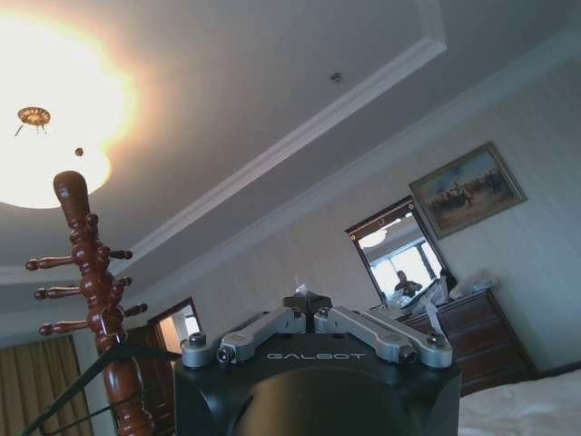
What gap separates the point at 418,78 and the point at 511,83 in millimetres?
1079

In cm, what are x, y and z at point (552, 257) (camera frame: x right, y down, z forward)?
(221.7, 30.3, 293.3)

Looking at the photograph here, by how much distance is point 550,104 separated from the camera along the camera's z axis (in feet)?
9.899

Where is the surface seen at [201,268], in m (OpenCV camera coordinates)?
(-1.142, 0.632, 4.751)

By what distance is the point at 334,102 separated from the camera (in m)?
2.834

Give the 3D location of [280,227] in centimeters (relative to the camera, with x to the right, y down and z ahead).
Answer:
(-6.5, 7.5, 419.3)

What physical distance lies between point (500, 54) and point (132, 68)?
112.41 inches

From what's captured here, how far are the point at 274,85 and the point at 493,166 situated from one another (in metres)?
2.153

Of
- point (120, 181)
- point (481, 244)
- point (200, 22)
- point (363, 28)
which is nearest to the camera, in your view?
point (200, 22)

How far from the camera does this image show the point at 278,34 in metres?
1.987

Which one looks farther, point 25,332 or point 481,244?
point 25,332

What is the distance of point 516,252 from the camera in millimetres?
3060

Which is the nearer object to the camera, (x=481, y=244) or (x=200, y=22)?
(x=200, y=22)

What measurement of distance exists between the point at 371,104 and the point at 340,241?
5.005 feet

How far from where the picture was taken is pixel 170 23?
1668 millimetres

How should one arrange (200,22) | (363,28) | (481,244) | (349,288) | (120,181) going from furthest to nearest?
(349,288)
(481,244)
(120,181)
(363,28)
(200,22)

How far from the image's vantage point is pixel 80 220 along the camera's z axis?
1.002 m

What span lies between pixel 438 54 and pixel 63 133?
252.8cm

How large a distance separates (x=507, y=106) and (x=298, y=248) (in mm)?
2461

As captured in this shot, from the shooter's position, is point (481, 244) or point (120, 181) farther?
point (481, 244)

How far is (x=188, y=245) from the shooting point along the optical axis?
161.45 inches

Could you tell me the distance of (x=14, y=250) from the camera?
294.1 centimetres

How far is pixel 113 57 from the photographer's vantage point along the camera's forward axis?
171.3 cm
